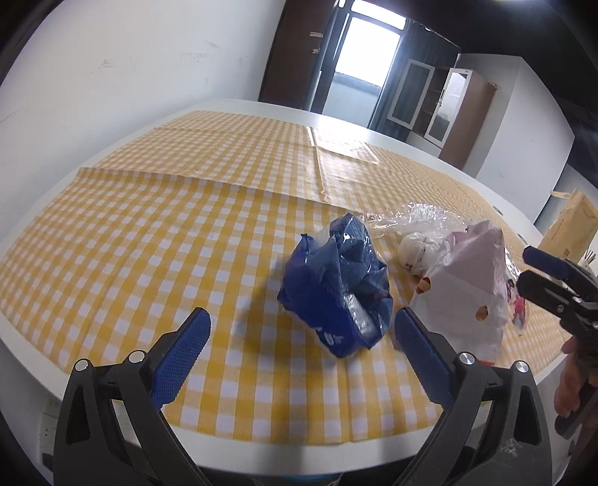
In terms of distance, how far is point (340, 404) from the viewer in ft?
0.409

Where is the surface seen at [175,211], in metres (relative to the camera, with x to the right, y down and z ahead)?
(-0.139, -0.040, 0.223)

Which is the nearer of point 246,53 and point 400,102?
point 246,53

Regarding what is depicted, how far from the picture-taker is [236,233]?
0.222 meters

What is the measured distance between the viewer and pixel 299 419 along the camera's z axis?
0.113 metres

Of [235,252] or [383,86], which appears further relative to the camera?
[383,86]

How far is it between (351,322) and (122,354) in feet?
0.509

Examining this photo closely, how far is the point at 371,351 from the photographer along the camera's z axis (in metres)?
0.161

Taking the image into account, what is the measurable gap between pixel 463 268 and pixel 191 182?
0.309m

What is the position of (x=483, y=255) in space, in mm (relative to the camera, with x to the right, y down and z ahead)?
(155, 6, 151)

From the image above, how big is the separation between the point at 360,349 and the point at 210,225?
0.598 ft

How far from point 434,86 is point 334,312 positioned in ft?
10.949

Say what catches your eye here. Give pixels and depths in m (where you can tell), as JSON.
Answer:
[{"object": "crumpled blue plastic bag", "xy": [335, 290], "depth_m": 0.131}, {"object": "yellow checked tablecloth", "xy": [187, 232], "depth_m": 0.205}, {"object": "dark doorway", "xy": [359, 64], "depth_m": 2.537}, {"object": "brown paper bag", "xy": [570, 228]}]

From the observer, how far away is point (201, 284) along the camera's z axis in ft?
0.552

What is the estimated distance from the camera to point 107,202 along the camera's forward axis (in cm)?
20.2

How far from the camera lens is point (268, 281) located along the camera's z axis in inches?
7.44

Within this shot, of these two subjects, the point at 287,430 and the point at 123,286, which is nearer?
the point at 287,430

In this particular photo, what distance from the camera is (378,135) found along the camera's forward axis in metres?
0.952
